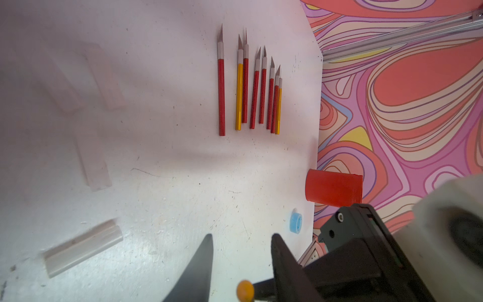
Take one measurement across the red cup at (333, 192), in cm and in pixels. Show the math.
True size: about 9.7 cm
Edges: (332, 205), (335, 172)
Size in pixels = sqrt((335 - 332)^2 + (205 - 172)^2) = 33 px
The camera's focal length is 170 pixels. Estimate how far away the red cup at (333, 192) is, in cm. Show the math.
Depth = focal length * true size / size in pixels = 170 * 9.7 / 33 = 50.0 cm
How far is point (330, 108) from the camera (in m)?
0.715
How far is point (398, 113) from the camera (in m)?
0.585
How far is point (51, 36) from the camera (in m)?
0.107
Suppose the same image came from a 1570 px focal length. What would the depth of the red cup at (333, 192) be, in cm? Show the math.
Depth = focal length * true size / size in pixels = 1570 * 9.7 / 33 = 461.5 cm
